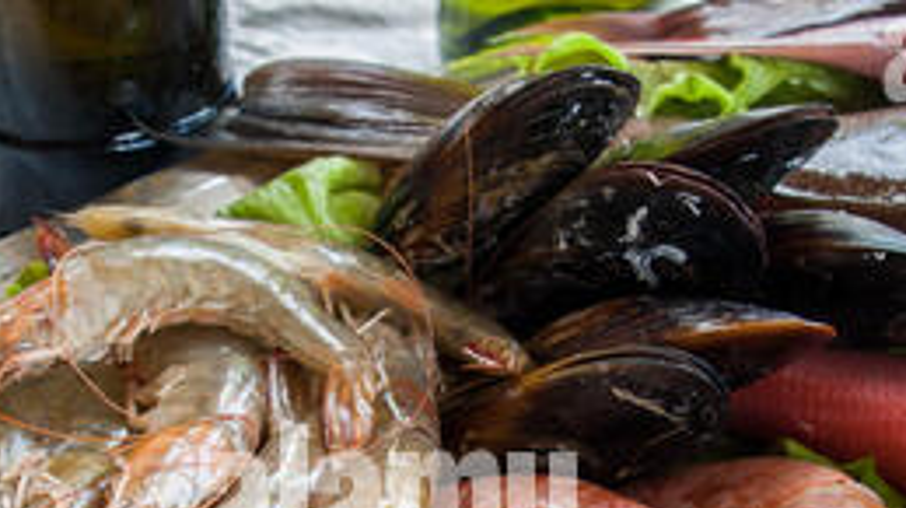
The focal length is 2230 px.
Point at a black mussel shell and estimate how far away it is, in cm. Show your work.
Location: (687, 331)
Edge pixels: (540, 331), (834, 338)
Size in pixels = √((834 − 540)² + (338 − 331)²) = 294 px
Real size ≈ 5.9 cm
Depth = focal length × real size ÷ size in pixels = 2230 × 5.9 ÷ 294 = 44.8 cm
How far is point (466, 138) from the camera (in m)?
0.46
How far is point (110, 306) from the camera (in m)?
0.45
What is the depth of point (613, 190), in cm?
44.9
